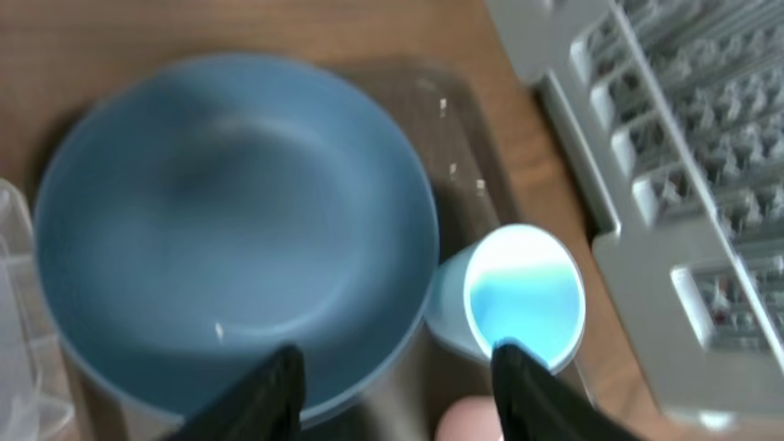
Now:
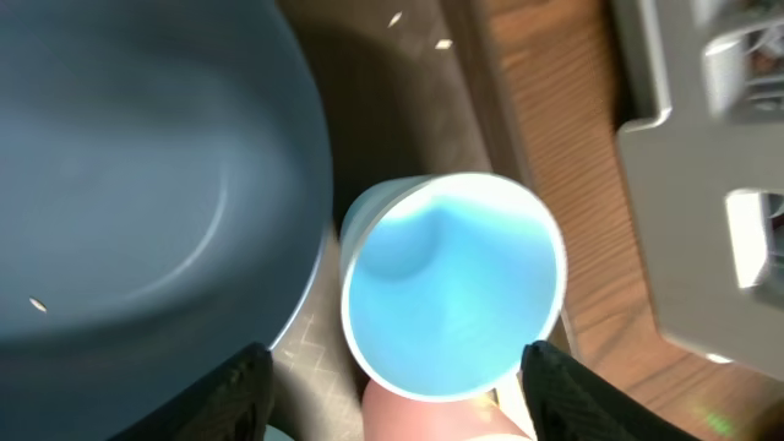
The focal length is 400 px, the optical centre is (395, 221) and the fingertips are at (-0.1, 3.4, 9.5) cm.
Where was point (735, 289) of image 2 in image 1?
[697, 346]
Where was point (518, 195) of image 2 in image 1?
[549, 247]
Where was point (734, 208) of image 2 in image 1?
[677, 282]
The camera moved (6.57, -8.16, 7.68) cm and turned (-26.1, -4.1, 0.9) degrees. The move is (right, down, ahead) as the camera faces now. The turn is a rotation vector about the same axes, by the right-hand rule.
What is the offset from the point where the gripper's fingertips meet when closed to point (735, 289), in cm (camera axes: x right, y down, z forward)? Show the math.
Same point in image 1: (697, 346)
Lens distortion: small
Corrected for the turn = (697, 346) rotated by (26.1, 4.1, -0.9) degrees = (734, 156)
Disparity in y = 156 - 289 = -133 px
Pixels from centre = 156 - 221 = -65 px
Depth = (focal length × move down - pixels from centre × move ahead) / disparity = (400 × (-8.16) - (-65) × 7.68) / (-133) = (-3264 - (-499.2)) / (-133) = -2764.8 / (-133) = 20.8 cm
Right of the camera ≈ 18.0 cm
Down from the camera ≈ 3.6 cm
Offset = (right, down, depth) - fingertips = (18.0, 3.6, 20.8) - (-0.1, 3.4, 9.5) = (18.1, 0.2, 11.3) cm
Would closing now pinch that exact spot? no
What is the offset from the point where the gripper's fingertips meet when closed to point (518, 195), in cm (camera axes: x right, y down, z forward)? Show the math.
Same point in image 1: (549, 247)
Lens distortion: small
Corrected for the turn = (549, 247) rotated by (26.1, 4.1, -0.9) degrees = (597, 51)
Disparity in y = 51 - 195 = -144 px
Pixels from centre = 51 - 221 = -170 px
Depth = (focal length × move down - pixels from centre × move ahead) / disparity = (400 × (-8.16) - (-170) × 7.68) / (-144) = (-3264 - (-1305.6)) / (-144) = -1958.4 / (-144) = 13.6 cm
Right of the camera = (x - centre x) × depth / focal length = (518 - 395) × 13.6 / 400 = 4.2 cm
Down from the camera = (y - centre y) × depth / focal length = (195 - 221) × 13.6 / 400 = -0.9 cm
Offset = (right, down, depth) - fingertips = (4.2, -0.9, 13.6) - (-0.1, 3.4, 9.5) = (4.3, -4.3, 4.1) cm
Would closing now pinch that exact spot? no
